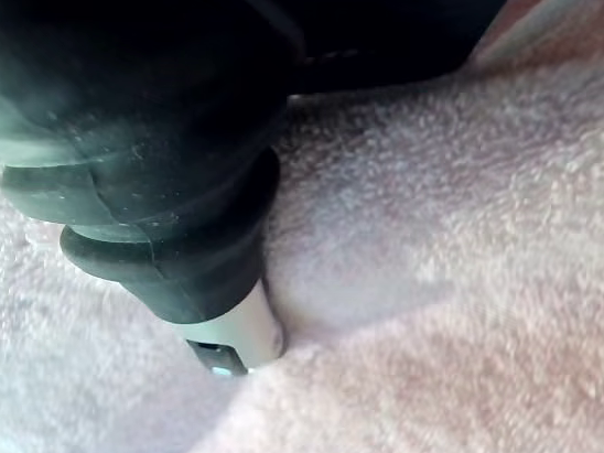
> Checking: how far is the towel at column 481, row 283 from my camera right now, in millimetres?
90mm
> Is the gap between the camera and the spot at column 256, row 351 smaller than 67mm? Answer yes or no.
no
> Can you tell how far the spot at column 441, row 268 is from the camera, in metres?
0.089m
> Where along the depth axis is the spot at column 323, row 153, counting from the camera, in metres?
0.080m
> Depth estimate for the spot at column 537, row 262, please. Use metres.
0.085m
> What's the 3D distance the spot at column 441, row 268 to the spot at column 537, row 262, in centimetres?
2.3cm
